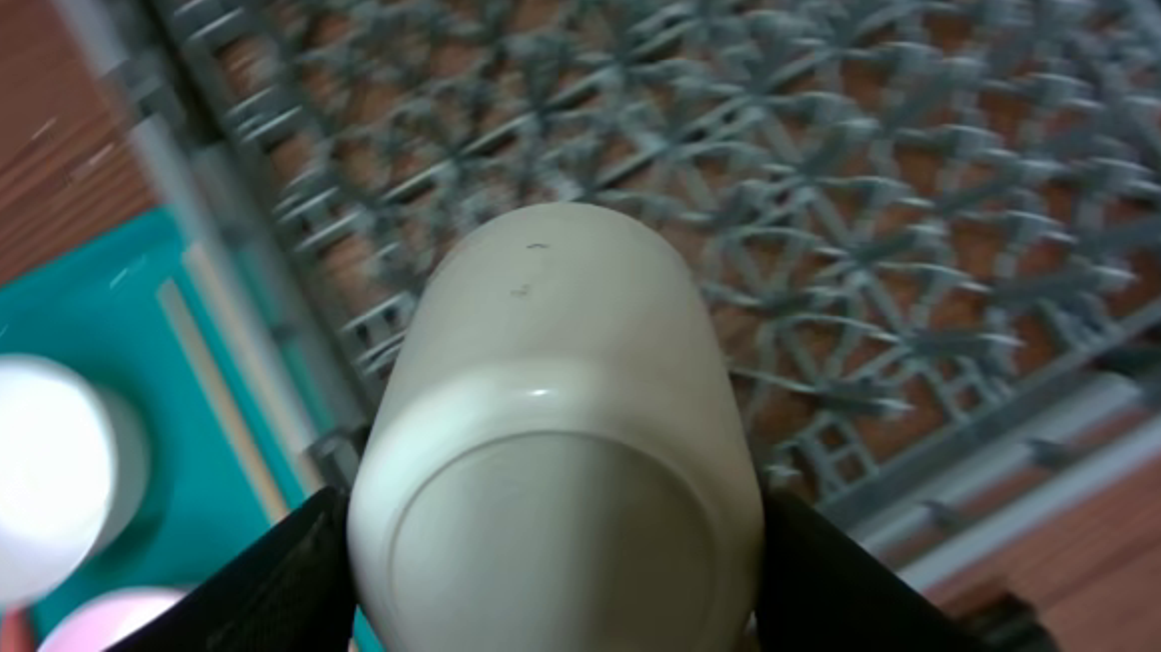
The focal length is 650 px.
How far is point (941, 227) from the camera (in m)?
0.337
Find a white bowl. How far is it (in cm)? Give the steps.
Location: (31, 441)
Edges: (33, 358), (33, 600)
Size in the image = 600 - 358 = 242 px
Real size ≈ 11.8 cm
Distance from the camera = focal length * real size / size in the image = 650 * 11.8 / 242 = 31.7 cm
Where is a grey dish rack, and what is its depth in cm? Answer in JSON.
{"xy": [881, 109], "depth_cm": 35.0}
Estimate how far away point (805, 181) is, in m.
0.346
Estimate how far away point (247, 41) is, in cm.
38.9
